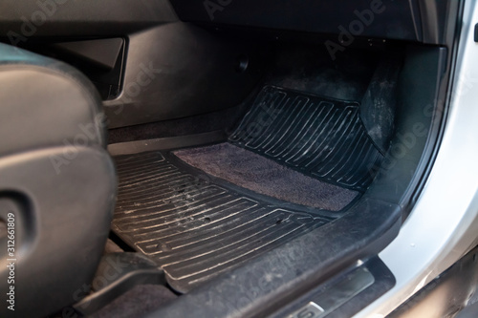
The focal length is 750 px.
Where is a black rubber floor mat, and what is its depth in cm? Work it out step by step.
Position in the image: (195, 221)
Edges: (119, 201), (325, 222)
Span in pixels = √((325 − 119)² + (222 − 201)²) = 207 px
Actual span ≈ 46.0 cm
Depth = focal length × actual span / span in pixels = 750 × 46.0 / 207 = 166.7 cm
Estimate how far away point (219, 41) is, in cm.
206.8
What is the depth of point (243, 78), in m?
2.185
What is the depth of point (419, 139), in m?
1.546
